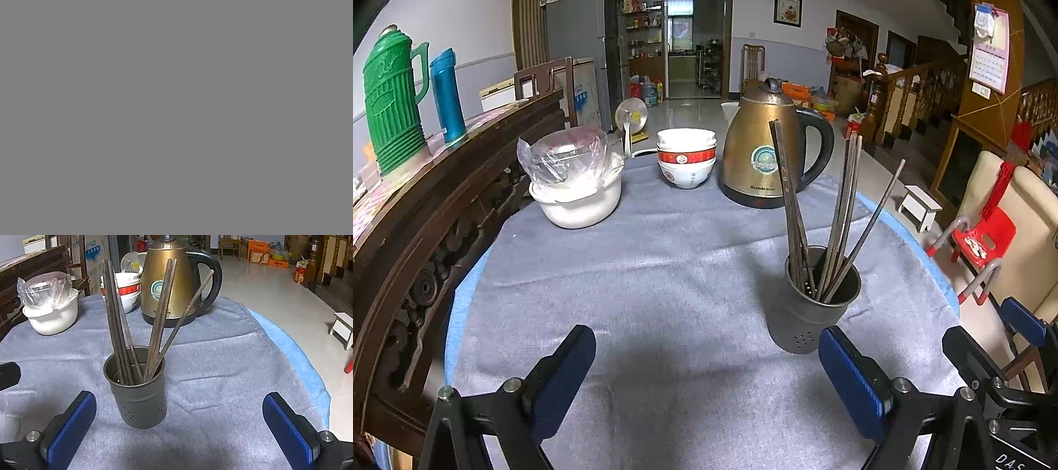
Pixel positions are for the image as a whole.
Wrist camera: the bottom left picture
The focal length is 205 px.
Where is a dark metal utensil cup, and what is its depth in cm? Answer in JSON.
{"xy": [138, 391], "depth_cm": 23.2}
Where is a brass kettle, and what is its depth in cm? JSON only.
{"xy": [185, 274], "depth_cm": 47.4}
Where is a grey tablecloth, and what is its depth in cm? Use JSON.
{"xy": [225, 374], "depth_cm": 37.5}
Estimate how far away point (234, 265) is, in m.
3.502
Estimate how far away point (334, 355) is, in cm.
127.9
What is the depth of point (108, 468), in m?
0.220
